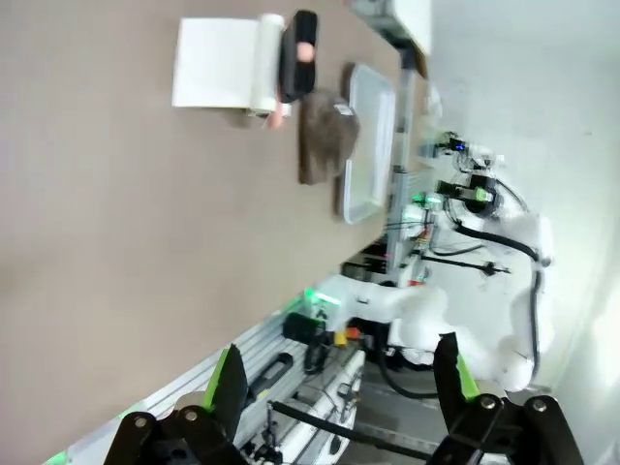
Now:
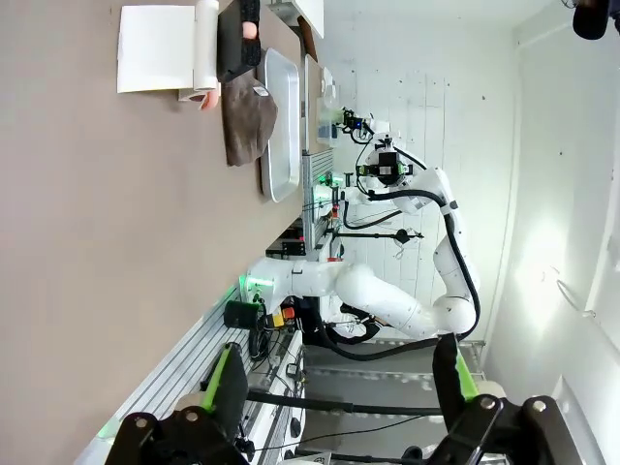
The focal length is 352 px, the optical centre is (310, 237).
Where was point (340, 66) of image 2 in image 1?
[449, 84]
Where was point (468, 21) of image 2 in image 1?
[577, 52]
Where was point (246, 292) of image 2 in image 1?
[310, 305]
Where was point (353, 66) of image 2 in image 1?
[462, 85]
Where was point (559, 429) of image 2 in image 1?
on the gripper
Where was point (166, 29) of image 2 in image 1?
[226, 44]
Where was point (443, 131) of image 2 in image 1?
[545, 164]
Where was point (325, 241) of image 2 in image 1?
[410, 262]
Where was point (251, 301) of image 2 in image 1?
[313, 316]
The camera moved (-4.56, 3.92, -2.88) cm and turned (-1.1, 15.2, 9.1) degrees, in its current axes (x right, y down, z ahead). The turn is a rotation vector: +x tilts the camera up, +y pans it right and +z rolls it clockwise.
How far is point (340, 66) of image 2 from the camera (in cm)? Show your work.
Match in image 1: (449, 84)
Lens distortion: too large to triangulate
Depth by eye ≈ 342.0 cm
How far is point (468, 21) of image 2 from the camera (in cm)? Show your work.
Match in image 1: (577, 52)
Lens distortion: too large to triangulate
Depth by eye ≈ 292.5 cm
